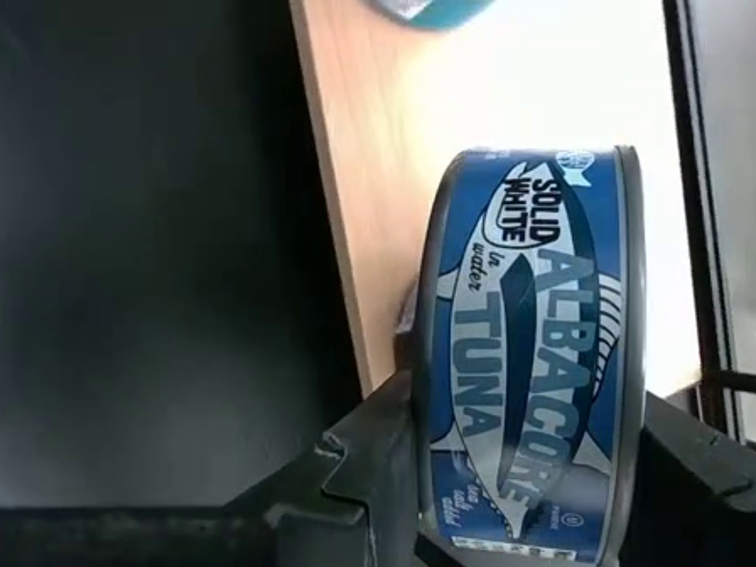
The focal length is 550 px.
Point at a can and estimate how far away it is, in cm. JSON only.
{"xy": [529, 314], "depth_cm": 8.0}
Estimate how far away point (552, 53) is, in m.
0.243
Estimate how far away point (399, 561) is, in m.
0.077
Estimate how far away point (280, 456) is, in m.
0.224
